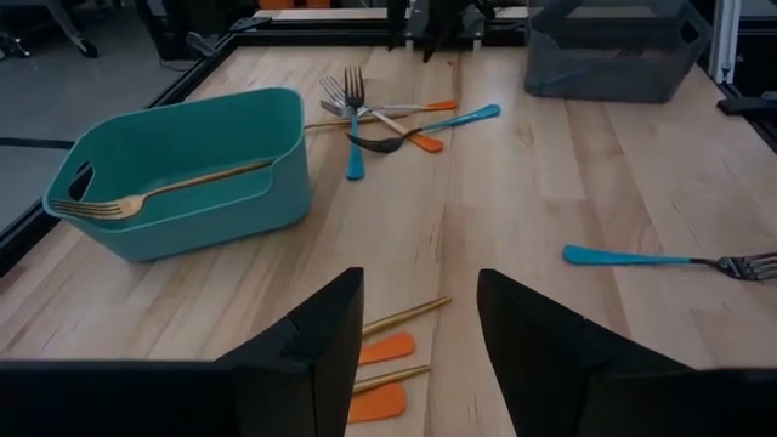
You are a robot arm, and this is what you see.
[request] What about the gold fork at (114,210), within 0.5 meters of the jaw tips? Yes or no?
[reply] yes
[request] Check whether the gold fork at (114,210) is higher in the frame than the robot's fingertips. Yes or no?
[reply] yes
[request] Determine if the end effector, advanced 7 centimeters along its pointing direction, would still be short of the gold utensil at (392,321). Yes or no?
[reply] yes
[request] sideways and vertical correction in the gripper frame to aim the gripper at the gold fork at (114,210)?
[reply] left 0.242 meters / down 0.047 meters
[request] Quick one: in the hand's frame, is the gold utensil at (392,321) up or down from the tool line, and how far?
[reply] down 0.113 meters
